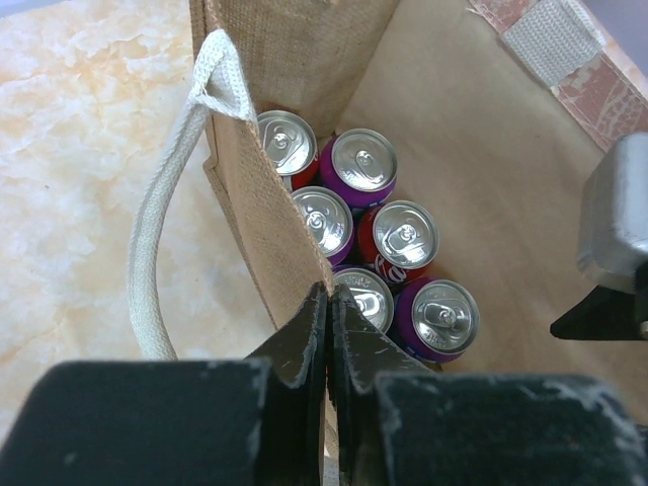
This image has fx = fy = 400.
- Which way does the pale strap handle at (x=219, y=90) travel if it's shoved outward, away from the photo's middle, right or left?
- Left.
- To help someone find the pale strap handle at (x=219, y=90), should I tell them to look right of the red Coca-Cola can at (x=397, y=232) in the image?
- No.
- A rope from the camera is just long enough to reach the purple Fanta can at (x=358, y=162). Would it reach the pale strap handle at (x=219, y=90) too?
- Yes.
